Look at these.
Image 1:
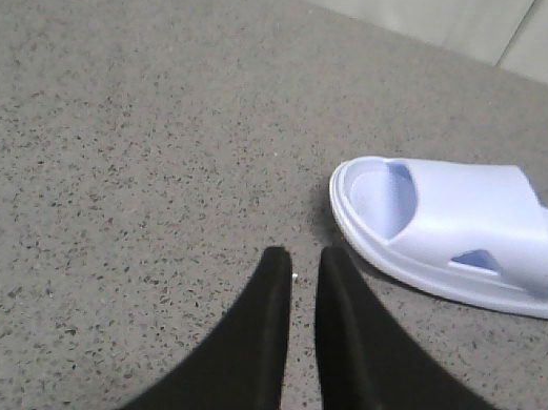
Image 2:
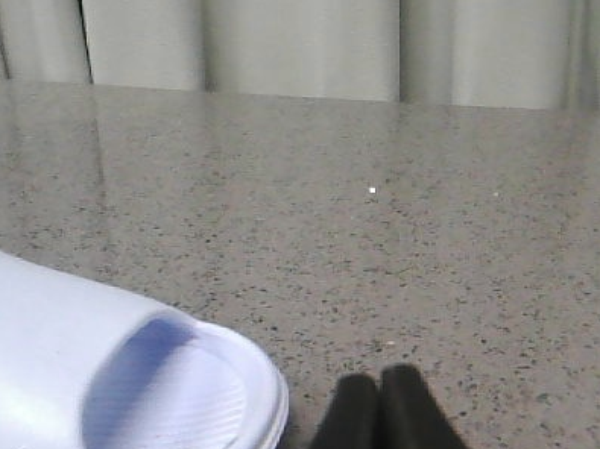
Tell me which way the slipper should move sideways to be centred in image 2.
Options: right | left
right
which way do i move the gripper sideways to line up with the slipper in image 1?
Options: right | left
right
